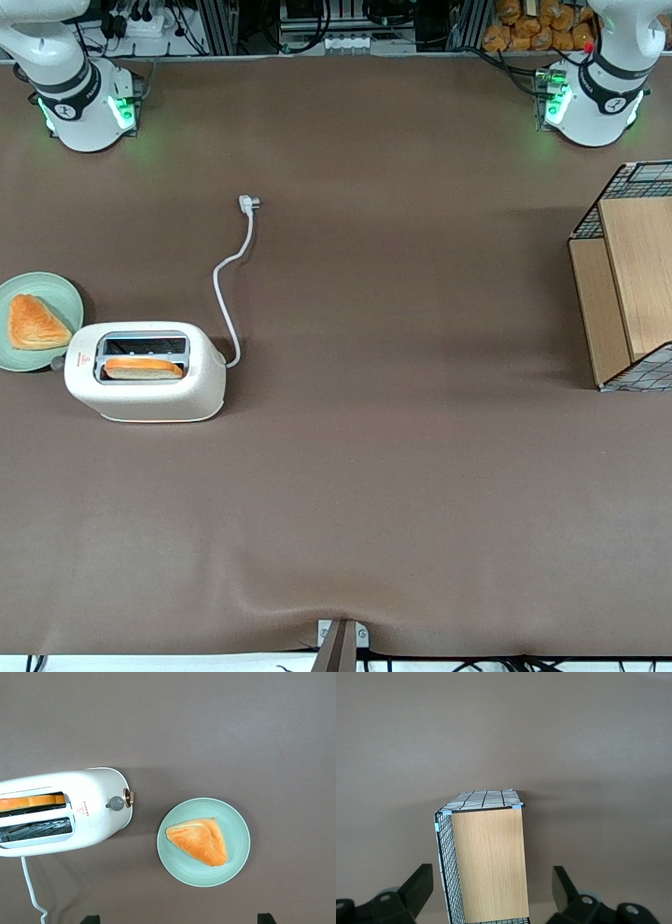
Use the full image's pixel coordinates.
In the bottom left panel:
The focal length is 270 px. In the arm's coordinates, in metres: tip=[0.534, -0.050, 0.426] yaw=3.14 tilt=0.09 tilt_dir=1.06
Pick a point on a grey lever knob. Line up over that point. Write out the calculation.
Grey lever knob: at (116, 802)
Spot straight below the gripper: (202, 805)
Error right in the picture ≈ -0.137 m
Error up in the picture ≈ 0.029 m
Picture right, in the arm's axes = (cos(yaw), sin(yaw)) = (cos(3.14), sin(3.14)) = (-1.000, 0.002)
Picture up, in the arm's axes = (-sin(yaw), cos(yaw)) = (-0.002, -1.000)
Move = error right × picture right + error up × picture up = -0.137 × (-1.000, 0.002) + 0.029 × (-0.002, -1.000) = (0.137, -0.029) m
Target = tip + move = (0.534, -0.050) + (0.137, -0.029) = (0.671, -0.079) m
Length of the move = √(0.137² + (-0.029)²) = 0.140 m
Already lined up (within 0.02 m)? 0.140 ≥ 0.02, so no
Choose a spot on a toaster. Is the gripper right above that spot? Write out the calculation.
Toaster: at (98, 820)
Spot straight below the gripper: (202, 805)
Error right in the picture ≈ -0.163 m
Error up in the picture ≈ 0.002 m
Picture right, in the arm's axes = (cos(yaw), sin(yaw)) = (cos(3.14), sin(3.14)) = (-1.000, 0.002)
Picture up, in the arm's axes = (-sin(yaw), cos(yaw)) = (-0.002, -1.000)
Move = error right × picture right + error up × picture up = -0.163 × (-1.000, 0.002) + 0.002 × (-0.002, -1.000) = (0.163, -0.002) m
Target = tip + move = (0.534, -0.050) + (0.163, -0.002) = (0.697, -0.052) m
Length of the move = √(0.163² + (-0.002)²) = 0.163 m
Lined up (within 0.02 m)? 0.163 ≥ 0.02, so no
